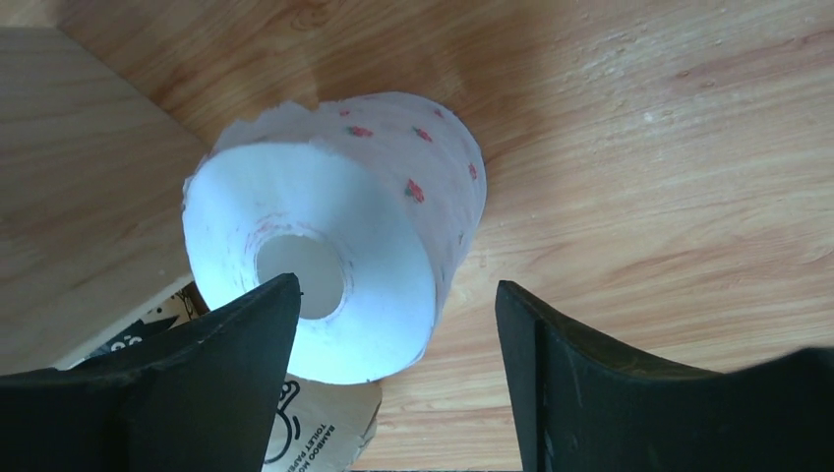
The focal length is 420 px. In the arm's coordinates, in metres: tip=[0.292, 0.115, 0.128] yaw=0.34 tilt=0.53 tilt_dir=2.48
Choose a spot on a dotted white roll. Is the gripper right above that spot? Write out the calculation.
Dotted white roll: pixel (374, 197)
Going straight down, the gripper lands at: (395, 284)
Offset right in the picture ≈ -0.006 m
Offset up in the picture ≈ 0.033 m
Picture right, in the arm's axes = (cos(yaw), sin(yaw)) = (cos(0.34), sin(0.34)) = (0.943, 0.333)
Picture up, in the arm's axes = (-sin(yaw), cos(yaw)) = (-0.333, 0.943)
Move = offset right × picture right + offset up × picture up = -0.006 × (0.943, 0.333) + 0.033 × (-0.333, 0.943) = (-0.017, 0.029) m
Goal = tip + move = (0.292, 0.115) + (-0.017, 0.029) = (0.275, 0.144) m
Distance to move = √((-0.017)² + 0.029²) = 0.034 m
Lined up (within 0.02 m)? 0.034 ≥ 0.02, so no
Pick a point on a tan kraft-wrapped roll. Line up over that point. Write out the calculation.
Tan kraft-wrapped roll: pixel (320, 433)
Going straight down, the gripper lands at: (395, 284)
Offset right in the picture ≈ -0.073 m
Offset up in the picture ≈ -0.151 m
Picture right, in the arm's axes = (cos(yaw), sin(yaw)) = (cos(0.34), sin(0.34)) = (0.943, 0.333)
Picture up, in the arm's axes = (-sin(yaw), cos(yaw)) = (-0.333, 0.943)
Move = offset right × picture right + offset up × picture up = -0.073 × (0.943, 0.333) + (-0.151) × (-0.333, 0.943) = (-0.019, -0.167) m
Goal = tip + move = (0.292, 0.115) + (-0.019, -0.167) = (0.273, -0.052) m
Distance to move = √((-0.019)² + (-0.167)²) = 0.168 m
Lined up already (within 0.02 m)? 0.168 ≥ 0.02, so no
